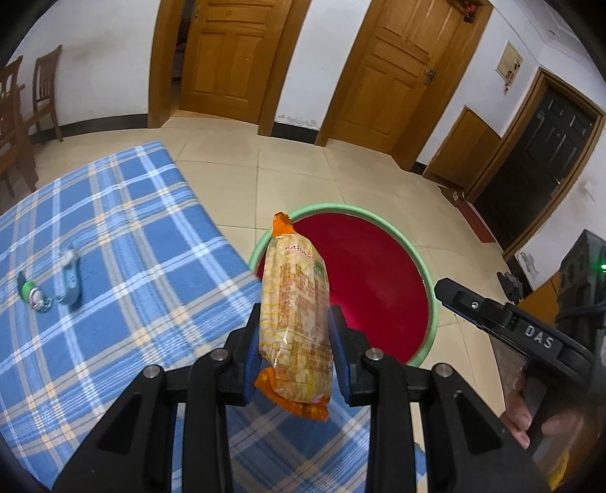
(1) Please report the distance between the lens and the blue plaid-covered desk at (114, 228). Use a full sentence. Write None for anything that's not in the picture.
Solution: Looking through the camera, the blue plaid-covered desk at (114, 228) is about 18 centimeters away.
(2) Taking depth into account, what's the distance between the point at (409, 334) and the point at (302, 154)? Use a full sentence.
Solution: The estimated distance from the point at (302, 154) to the point at (409, 334) is 151 centimeters.
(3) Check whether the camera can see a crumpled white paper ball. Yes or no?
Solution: no
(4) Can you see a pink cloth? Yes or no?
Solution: no
